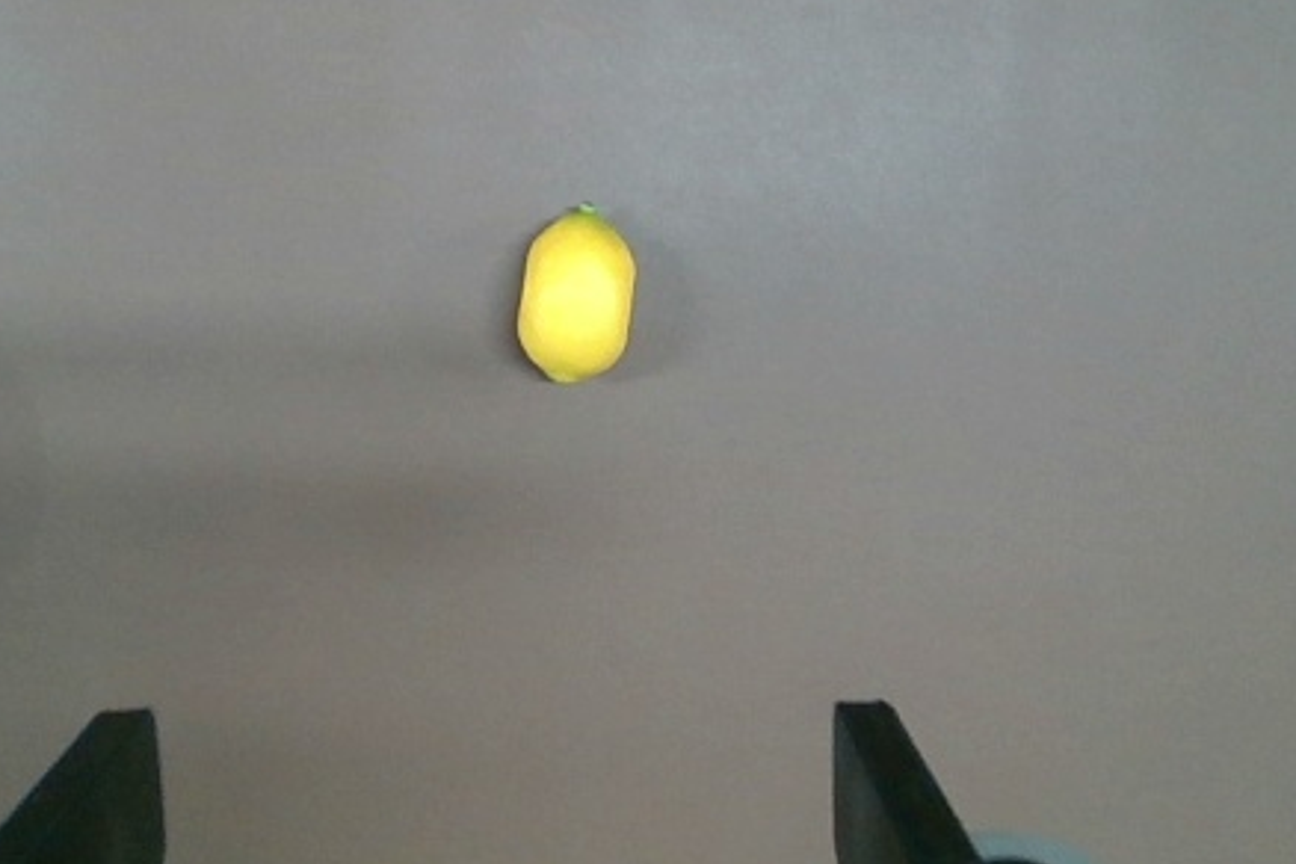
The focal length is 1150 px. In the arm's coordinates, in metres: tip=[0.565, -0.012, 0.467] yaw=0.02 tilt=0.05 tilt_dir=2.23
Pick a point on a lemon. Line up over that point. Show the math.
Lemon: at (578, 276)
Spot straight below the gripper: (572, 359)
Gap right in the image ≈ 0.004 m
Gap up in the image ≈ 0.043 m
Image right, in the arm's axes = (cos(yaw), sin(yaw)) = (cos(0.02), sin(0.02)) = (1.000, 0.020)
Image up, in the arm's axes = (-sin(yaw), cos(yaw)) = (-0.020, 1.000)
Move = gap right · image right + gap up · image up = 0.004 · (1.000, 0.020) + 0.043 · (-0.020, 1.000) = (0.003, 0.043) m
New position = tip + move = (0.565, -0.012) + (0.003, 0.043) = (0.568, 0.031) m
Distance to move = √(0.003² + 0.043²) = 0.043 m
Lined up to begin with (within 0.02 m)? 0.043 ≥ 0.02, so no
